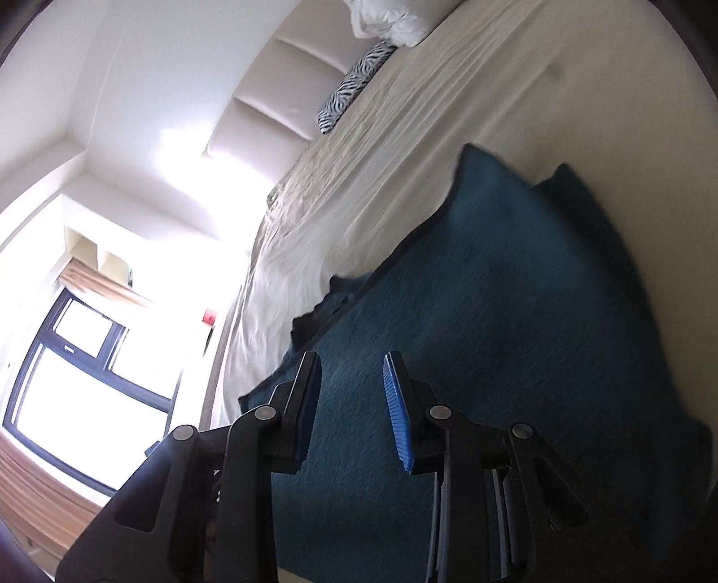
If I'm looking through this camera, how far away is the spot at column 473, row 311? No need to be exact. About 16cm
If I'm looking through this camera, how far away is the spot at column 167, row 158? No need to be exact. About 162cm
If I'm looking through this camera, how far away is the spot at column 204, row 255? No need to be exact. About 207cm
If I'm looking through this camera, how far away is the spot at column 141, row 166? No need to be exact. About 163cm
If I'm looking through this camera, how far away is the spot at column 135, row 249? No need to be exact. About 169cm
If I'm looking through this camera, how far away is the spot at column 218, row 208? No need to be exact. About 198cm
